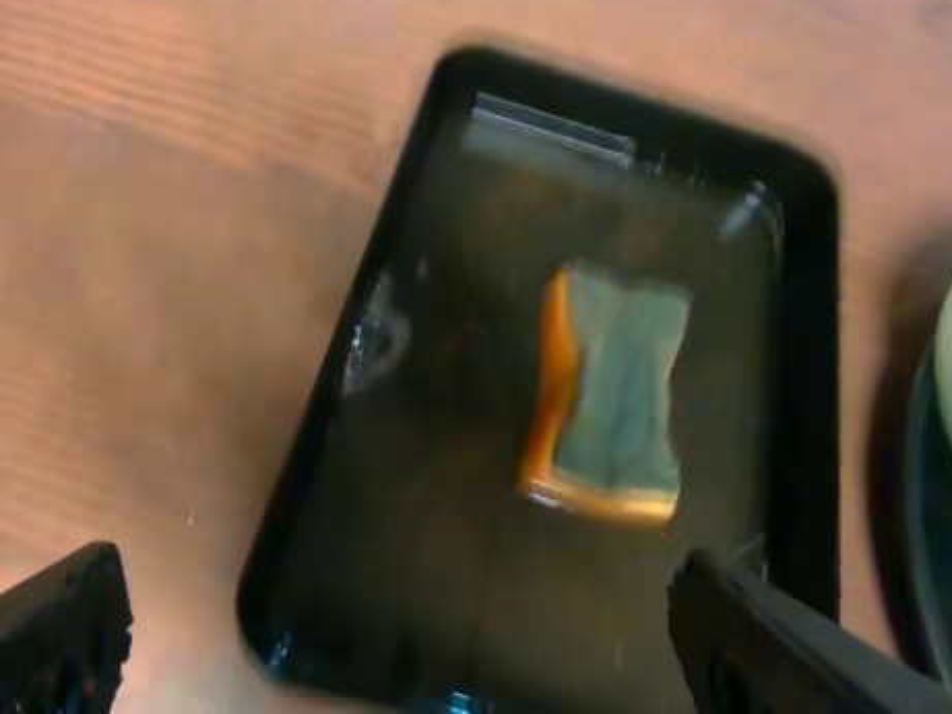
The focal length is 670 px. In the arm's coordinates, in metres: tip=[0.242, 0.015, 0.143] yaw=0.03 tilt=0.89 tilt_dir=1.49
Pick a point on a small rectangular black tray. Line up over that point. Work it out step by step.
Small rectangular black tray: at (445, 597)
Going straight down, the gripper lands at: (338, 618)
Offset right in the picture ≈ 0.036 m
Offset up in the picture ≈ 0.008 m
Picture right, in the arm's axes = (cos(yaw), sin(yaw)) = (cos(0.03), sin(0.03)) = (1.000, 0.030)
Picture up, in the arm's axes = (-sin(yaw), cos(yaw)) = (-0.030, 1.000)
Move = offset right × picture right + offset up × picture up = 0.036 × (1.000, 0.030) + 0.008 × (-0.030, 1.000) = (0.036, 0.009) m
Goal = tip + move = (0.242, 0.015) + (0.036, 0.009) = (0.278, 0.024) m
Distance to move = √(0.036² + 0.009²) = 0.037 m
Lined up to begin with (within 0.02 m)? 0.037 ≥ 0.02, so no
